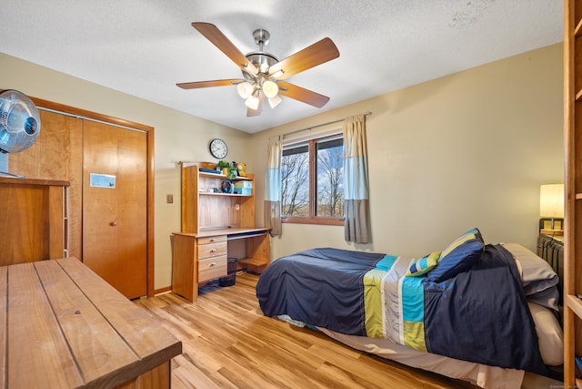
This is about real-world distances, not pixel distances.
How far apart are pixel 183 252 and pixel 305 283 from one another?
1.72 metres

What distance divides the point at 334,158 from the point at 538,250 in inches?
88.7

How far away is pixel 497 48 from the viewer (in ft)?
6.63

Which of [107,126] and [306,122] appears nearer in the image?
[107,126]

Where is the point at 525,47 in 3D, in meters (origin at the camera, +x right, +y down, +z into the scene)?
(2.02, -1.26, 2.01)

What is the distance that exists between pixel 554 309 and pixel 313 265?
5.09ft

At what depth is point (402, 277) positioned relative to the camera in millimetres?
1797

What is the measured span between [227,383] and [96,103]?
3.00 m

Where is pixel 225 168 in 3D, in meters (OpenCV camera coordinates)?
(-0.99, -0.40, 3.55)

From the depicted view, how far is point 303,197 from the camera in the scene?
12.0 feet

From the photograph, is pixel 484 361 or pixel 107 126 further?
pixel 107 126

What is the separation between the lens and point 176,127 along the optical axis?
3.25 metres

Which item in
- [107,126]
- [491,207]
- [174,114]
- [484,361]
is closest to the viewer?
[484,361]

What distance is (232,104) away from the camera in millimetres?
3061

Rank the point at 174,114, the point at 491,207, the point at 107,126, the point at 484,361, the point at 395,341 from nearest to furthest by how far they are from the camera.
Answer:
1. the point at 484,361
2. the point at 395,341
3. the point at 491,207
4. the point at 107,126
5. the point at 174,114

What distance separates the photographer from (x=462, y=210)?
2342mm

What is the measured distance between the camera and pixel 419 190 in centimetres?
259

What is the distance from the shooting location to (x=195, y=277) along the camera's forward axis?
2773 mm

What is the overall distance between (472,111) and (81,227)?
4.17m

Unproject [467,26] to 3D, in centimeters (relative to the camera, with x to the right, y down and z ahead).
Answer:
(134, -126, 176)

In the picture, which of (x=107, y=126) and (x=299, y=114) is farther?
(x=299, y=114)

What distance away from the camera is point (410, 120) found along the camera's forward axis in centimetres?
266

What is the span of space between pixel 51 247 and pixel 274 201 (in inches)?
104
